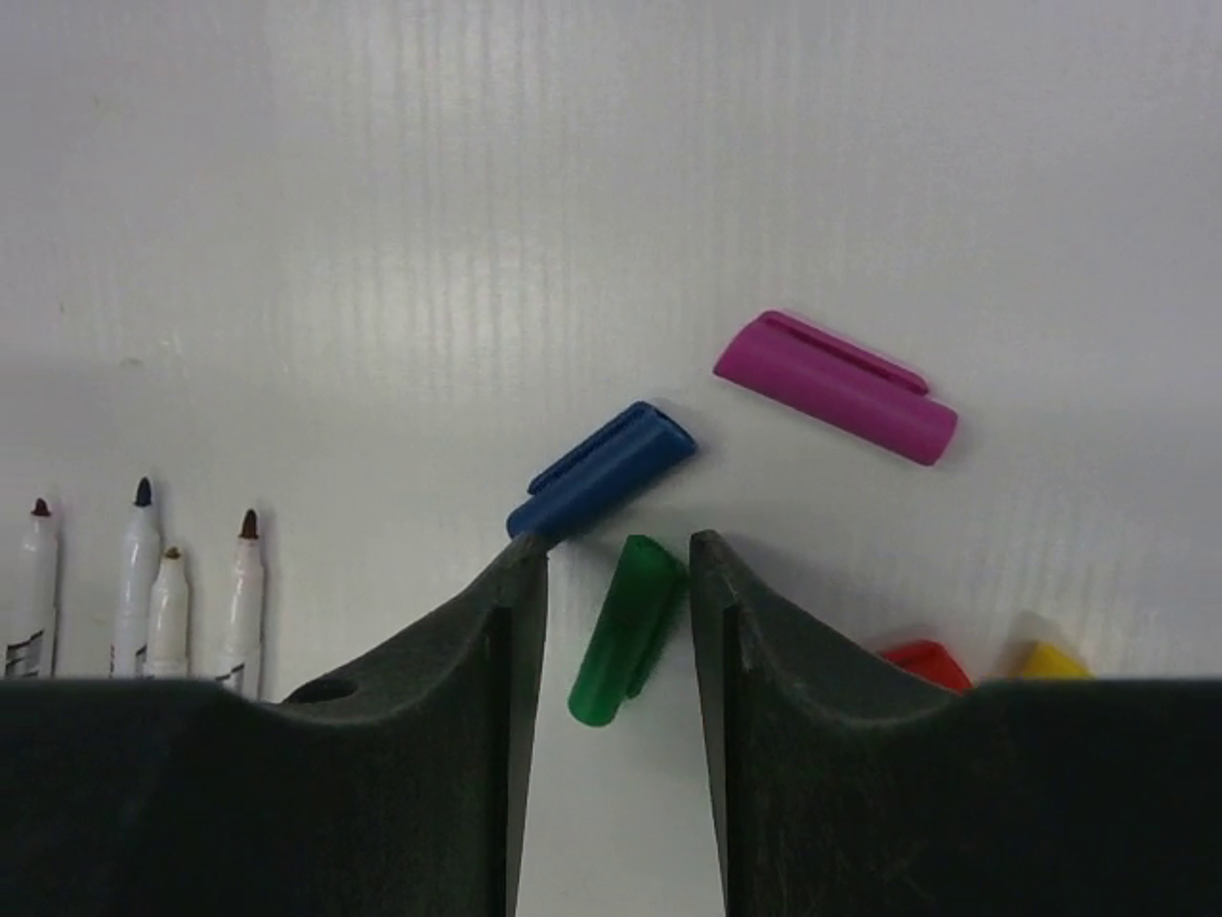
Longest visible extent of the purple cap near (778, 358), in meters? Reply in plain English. The longest side of the purple cap near (778, 358) is approximately 0.040 m.
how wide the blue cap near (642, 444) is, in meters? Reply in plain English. The width of the blue cap near (642, 444) is 0.014 m.
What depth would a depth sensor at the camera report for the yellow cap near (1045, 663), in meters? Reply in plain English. The depth of the yellow cap near (1045, 663) is 0.133 m.
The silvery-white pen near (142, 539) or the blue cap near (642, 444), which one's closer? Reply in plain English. In this photo, of the blue cap near (642, 444) and the silvery-white pen near (142, 539), the one closer to the camera is the blue cap.
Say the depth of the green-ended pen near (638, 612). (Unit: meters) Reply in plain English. The z-distance from the camera to the green-ended pen near (638, 612) is 0.148 m.
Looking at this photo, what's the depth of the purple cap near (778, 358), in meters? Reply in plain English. The camera sees the purple cap near (778, 358) at a depth of 0.130 m.
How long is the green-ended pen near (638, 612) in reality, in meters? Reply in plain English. In real life, the green-ended pen near (638, 612) is about 0.040 m long.
